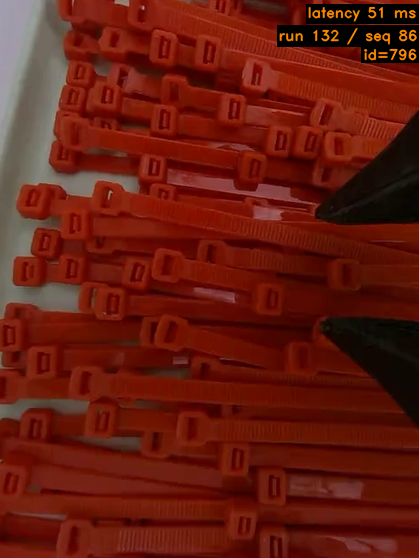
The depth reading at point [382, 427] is 10 centimetres.
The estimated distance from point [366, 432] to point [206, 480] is 5 centimetres.
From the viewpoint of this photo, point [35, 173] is 11 centimetres away.
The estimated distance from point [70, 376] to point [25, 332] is 2 centimetres.
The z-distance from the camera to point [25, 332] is 10 centimetres.
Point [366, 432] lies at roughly 10 centimetres from the camera.
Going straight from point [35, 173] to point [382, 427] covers 13 centimetres.
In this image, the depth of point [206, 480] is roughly 10 centimetres.
